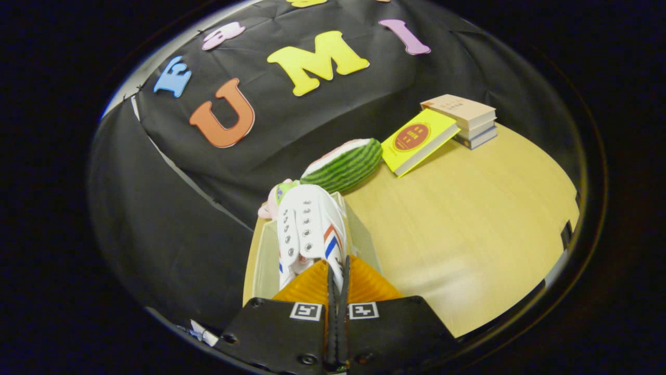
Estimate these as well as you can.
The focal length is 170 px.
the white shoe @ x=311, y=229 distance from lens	14.8cm
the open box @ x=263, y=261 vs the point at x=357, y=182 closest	The open box @ x=263, y=261
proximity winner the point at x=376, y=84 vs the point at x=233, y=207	The point at x=376, y=84
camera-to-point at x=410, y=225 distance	35.7cm
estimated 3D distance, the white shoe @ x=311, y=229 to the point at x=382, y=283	8.3cm
